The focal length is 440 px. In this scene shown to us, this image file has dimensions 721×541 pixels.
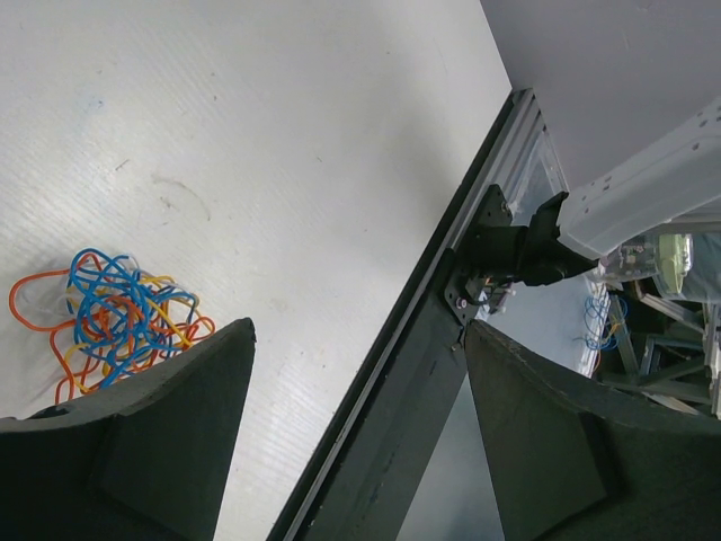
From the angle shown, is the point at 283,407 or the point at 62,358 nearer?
the point at 62,358

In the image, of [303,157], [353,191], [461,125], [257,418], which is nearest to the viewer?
[257,418]

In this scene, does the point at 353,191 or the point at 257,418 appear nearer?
the point at 257,418

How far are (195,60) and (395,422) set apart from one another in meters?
0.376

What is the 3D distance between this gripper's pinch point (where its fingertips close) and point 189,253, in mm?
198

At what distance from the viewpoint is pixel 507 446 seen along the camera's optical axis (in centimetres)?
10.7

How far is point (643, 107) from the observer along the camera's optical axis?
0.644m

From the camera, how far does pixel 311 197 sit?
1.251ft

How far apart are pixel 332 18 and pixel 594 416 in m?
0.416

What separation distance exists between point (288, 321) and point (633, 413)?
316mm

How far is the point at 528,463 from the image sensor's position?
0.305 ft

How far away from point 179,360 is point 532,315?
2.269 ft

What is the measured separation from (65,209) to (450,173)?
0.408 meters

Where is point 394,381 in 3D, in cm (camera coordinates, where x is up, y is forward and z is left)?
(-11.0, 46.8, -3.3)

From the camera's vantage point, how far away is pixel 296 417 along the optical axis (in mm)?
377

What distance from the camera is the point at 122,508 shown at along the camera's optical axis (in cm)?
7.0

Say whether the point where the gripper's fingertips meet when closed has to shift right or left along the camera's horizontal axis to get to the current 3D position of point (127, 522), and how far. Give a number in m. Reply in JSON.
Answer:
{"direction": "left", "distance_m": 0.037}

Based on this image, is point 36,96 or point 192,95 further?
point 192,95

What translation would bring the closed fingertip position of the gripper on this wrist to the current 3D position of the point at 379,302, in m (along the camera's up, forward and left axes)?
(-0.008, 0.301, -0.018)

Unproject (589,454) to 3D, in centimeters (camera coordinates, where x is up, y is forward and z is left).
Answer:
(-2.8, 6.8, -3.5)

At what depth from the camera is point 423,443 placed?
19.75 inches

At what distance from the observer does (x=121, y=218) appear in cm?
27.1

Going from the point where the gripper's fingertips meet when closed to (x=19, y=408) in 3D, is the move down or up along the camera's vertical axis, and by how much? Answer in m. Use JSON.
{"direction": "down", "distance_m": 0.054}

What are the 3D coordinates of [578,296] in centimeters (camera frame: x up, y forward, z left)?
(-3.9, 87.7, -42.9)

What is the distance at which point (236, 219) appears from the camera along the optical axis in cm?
32.9

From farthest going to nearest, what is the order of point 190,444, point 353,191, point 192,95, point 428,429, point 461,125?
point 461,125
point 428,429
point 353,191
point 192,95
point 190,444
